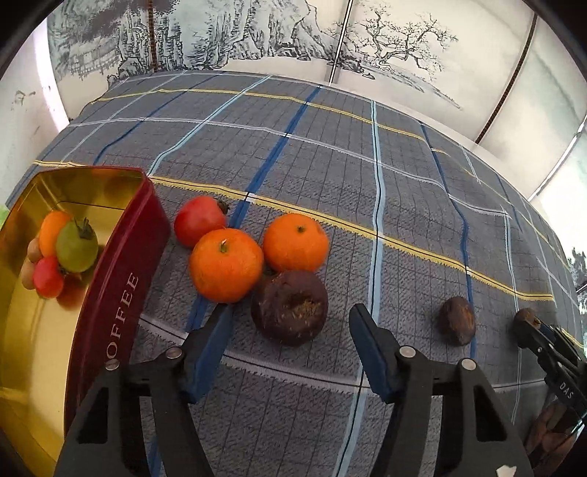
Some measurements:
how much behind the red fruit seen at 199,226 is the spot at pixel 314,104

0.16 m.

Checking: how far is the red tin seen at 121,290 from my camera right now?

0.09 m.

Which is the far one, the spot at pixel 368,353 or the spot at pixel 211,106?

The spot at pixel 211,106.

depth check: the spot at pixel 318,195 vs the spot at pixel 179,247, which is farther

The spot at pixel 318,195.

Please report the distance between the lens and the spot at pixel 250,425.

0.09 m.

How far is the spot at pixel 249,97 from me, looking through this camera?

0.28 m.

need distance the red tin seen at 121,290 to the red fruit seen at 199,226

0.06 m.

